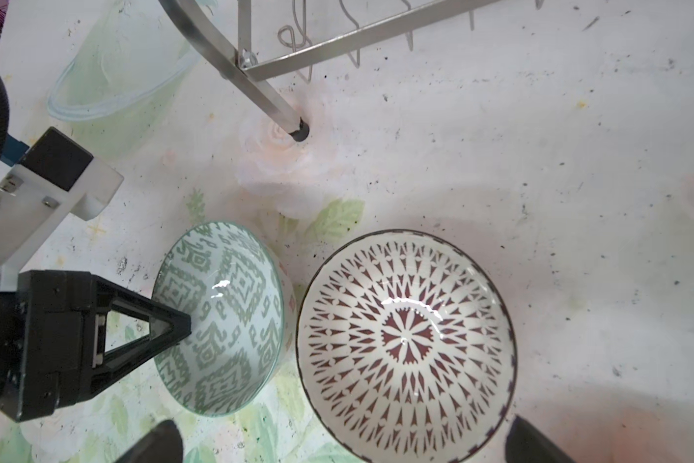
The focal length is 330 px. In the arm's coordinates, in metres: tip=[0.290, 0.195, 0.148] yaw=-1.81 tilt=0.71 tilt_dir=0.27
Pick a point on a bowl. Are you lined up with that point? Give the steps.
Bowl: at (405, 343)
Going straight down, the gripper lands at: (415, 361)
Offset right in the picture: about -0.006 m
Offset up in the picture: about 0.010 m
Picture right, in the arm's axes = (cos(yaw), sin(yaw)) = (cos(-1.81), sin(-1.81)) = (-0.237, -0.972)
Picture up, in the arm's axes = (-sin(yaw), cos(yaw)) = (0.972, -0.237)
Move = offset right * picture right + offset up * picture up = -0.006 * (-0.237, -0.972) + 0.010 * (0.972, -0.237) = (0.011, 0.003) m
Goal = tip + move = (0.290, 0.195) + (0.011, 0.003) = (0.301, 0.198) m
Distance to move = sqrt(0.011^2 + 0.003^2) = 0.011 m
Lined up (within 0.02 m)? 0.011 < 0.02, so yes
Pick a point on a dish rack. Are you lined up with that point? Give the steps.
Dish rack: at (231, 58)
Going straight down, the gripper lands at: (415, 361)
Offset right in the picture: about -0.088 m
Offset up in the picture: about 0.169 m
Picture right, in the arm's axes = (cos(yaw), sin(yaw)) = (cos(-1.81), sin(-1.81)) = (-0.237, -0.972)
Picture up, in the arm's axes = (-sin(yaw), cos(yaw)) = (0.972, -0.237)
Move = offset right * picture right + offset up * picture up = -0.088 * (-0.237, -0.972) + 0.169 * (0.972, -0.237) = (0.185, 0.045) m
Goal = tip + move = (0.290, 0.195) + (0.185, 0.045) = (0.475, 0.240) m
Distance to move = sqrt(0.185^2 + 0.045^2) = 0.190 m
Lined up (within 0.02 m)? 0.190 >= 0.02, so no
